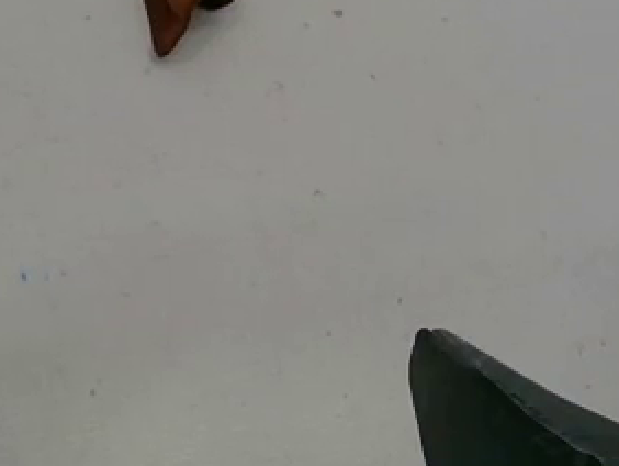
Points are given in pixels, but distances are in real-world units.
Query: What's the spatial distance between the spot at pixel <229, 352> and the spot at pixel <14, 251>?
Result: 0.112m.
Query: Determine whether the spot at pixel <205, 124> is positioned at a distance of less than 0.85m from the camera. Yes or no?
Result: Yes.
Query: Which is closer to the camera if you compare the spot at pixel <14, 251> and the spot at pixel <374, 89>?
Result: The spot at pixel <14, 251>.
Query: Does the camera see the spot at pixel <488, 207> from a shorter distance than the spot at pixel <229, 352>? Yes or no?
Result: No.
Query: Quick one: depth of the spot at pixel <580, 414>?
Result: 0.109m.
